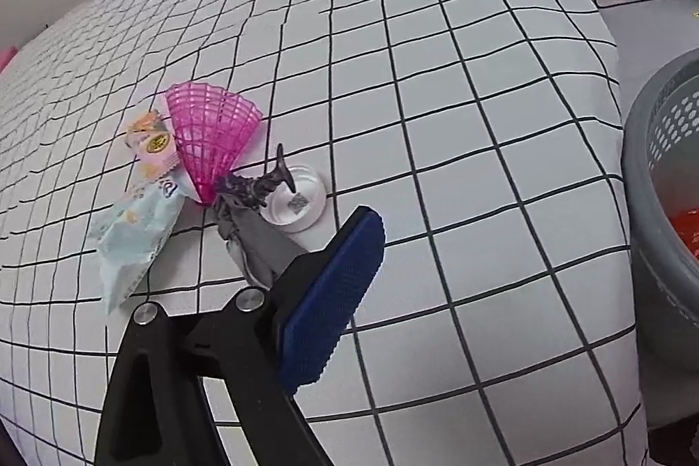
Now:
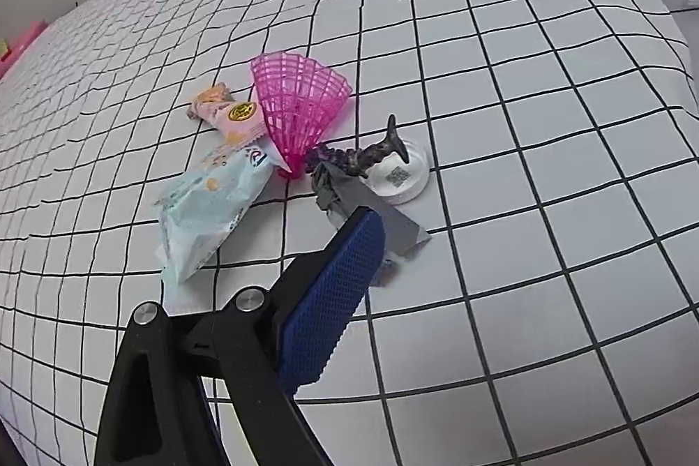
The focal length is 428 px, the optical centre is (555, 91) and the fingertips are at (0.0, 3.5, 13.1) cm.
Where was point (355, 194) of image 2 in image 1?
[252, 224]
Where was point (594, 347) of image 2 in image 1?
[476, 387]
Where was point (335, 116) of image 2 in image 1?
[247, 141]
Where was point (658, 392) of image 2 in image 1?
[551, 435]
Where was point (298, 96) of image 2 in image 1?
[207, 126]
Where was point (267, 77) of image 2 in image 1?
[178, 107]
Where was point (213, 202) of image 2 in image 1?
[134, 234]
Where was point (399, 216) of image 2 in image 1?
[293, 246]
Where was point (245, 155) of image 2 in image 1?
[159, 187]
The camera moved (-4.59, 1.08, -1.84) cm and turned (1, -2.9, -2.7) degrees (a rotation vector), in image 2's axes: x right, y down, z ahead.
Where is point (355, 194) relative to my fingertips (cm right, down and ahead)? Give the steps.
Match in image 1: (252, 224)
Lens distortion: too large to triangulate
Estimated depth ≈ 18.5 cm
Right of the camera ≈ -9.6 cm
Down from the camera ≈ 4.9 cm
From the fingertips = (right, down, depth) - fingertips = (-9.6, 4.9, 18.5) - (0.0, 3.5, 13.1) = (-9.6, 1.4, 5.4) cm
Between the fingers? no
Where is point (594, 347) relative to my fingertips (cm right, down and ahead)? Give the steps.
Match in image 1: (476, 387)
Lens distortion: too large to triangulate
Estimated depth ≈ 15.6 cm
Right of the camera ≈ 1.6 cm
Down from the camera ≈ 10.7 cm
From the fingertips = (right, down, depth) - fingertips = (1.6, 10.7, 15.6) - (0.0, 3.5, 13.1) = (1.6, 7.2, 2.5) cm
Between the fingers? no
